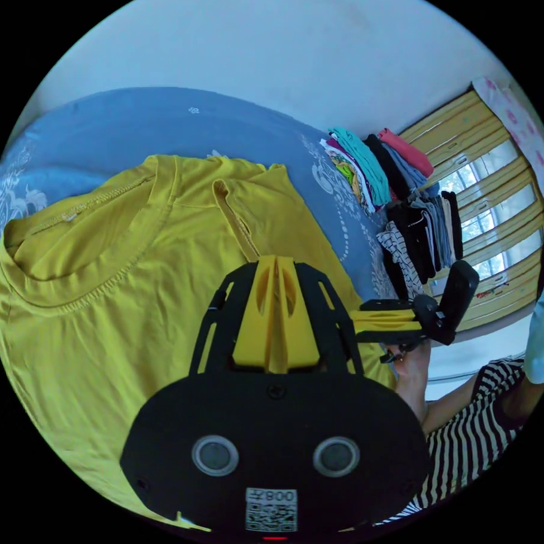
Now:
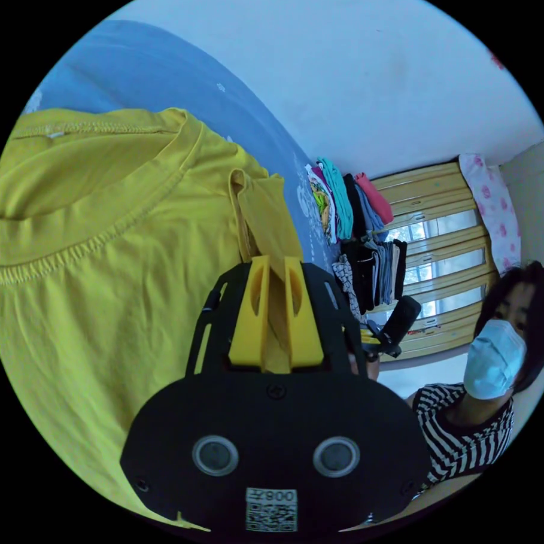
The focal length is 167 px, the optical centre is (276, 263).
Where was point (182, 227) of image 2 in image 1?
[182, 245]
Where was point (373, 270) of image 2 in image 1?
[427, 232]
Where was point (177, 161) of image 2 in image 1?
[165, 197]
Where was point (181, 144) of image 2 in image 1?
[163, 182]
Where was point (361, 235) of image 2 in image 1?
[406, 195]
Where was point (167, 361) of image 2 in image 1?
[182, 349]
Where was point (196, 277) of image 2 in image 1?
[201, 281]
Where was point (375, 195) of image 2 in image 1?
[407, 149]
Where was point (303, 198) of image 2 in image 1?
[322, 175]
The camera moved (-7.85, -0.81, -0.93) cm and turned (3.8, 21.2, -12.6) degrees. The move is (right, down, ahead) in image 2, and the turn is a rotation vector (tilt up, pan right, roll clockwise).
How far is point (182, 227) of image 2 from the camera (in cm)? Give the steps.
In image 1: (182, 245)
Lens distortion: too large to triangulate
Depth by eye ≈ 14.4 cm
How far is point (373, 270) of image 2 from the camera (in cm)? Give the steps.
In image 1: (427, 232)
Lens distortion: too large to triangulate
Depth by eye ≈ 95.6 cm
